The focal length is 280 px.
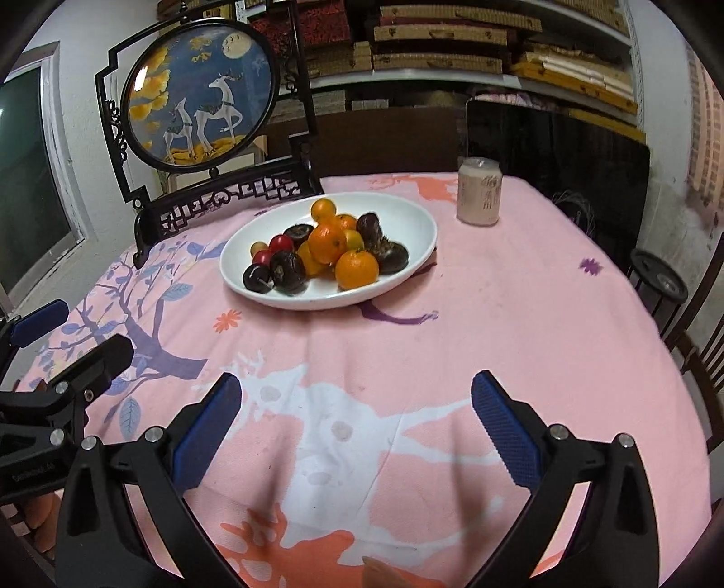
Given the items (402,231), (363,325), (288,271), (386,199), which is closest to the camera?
(363,325)

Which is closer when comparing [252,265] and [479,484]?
[479,484]

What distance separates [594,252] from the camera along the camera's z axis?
10.54 inches

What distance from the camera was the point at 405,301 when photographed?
257 millimetres

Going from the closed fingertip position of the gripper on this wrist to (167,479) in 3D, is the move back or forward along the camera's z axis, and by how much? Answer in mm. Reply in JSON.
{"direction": "back", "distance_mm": 85}

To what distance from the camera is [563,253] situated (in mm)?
283

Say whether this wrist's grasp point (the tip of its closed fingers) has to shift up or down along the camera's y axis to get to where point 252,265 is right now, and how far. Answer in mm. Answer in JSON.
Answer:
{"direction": "up", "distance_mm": 67}

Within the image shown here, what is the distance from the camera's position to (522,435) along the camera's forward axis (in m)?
0.07

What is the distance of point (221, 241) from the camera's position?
41.3 centimetres

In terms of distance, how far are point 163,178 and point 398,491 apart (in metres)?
1.69

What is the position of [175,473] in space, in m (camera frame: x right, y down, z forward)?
(-0.049, 0.048, 0.051)

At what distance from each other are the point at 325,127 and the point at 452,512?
4.089ft

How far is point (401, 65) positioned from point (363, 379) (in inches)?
45.59

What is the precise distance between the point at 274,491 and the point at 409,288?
21.3cm

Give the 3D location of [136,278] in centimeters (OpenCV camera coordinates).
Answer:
(-38.5, -3.0, 36.9)

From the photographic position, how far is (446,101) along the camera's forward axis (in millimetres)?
914

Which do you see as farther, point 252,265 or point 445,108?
point 445,108

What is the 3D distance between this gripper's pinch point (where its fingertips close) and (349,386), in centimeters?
7.1

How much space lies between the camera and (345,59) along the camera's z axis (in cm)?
81.8

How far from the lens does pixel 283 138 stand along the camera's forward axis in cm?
106.6

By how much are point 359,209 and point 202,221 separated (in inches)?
13.18

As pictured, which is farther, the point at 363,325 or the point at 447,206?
the point at 447,206

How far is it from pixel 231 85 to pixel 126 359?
480 mm

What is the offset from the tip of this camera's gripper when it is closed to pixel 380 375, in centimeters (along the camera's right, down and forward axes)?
(1.5, 2.2, 7.0)

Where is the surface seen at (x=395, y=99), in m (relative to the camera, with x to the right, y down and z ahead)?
(0.159, -0.837, 0.965)

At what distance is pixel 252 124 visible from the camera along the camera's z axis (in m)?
0.40

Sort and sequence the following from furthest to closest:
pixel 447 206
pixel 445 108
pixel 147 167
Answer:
pixel 147 167
pixel 445 108
pixel 447 206
